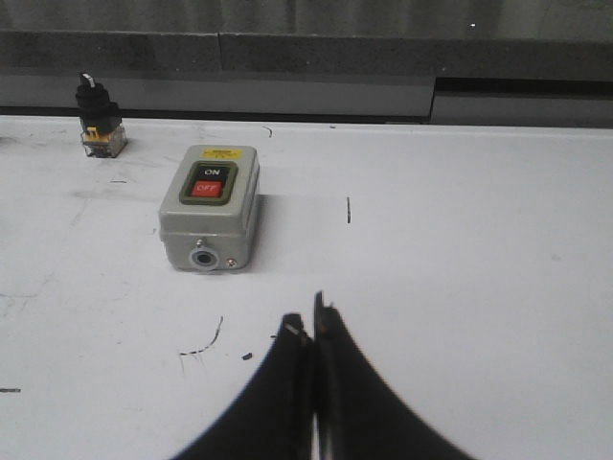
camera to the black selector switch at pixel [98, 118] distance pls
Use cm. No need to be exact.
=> I'd estimate 44 centimeters.
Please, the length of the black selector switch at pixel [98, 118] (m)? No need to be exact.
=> My estimate is 0.07 meters.
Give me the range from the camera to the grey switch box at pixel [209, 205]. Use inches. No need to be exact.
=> That's 12 inches.
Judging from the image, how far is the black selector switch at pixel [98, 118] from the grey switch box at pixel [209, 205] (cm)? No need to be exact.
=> Just about 20 centimeters.
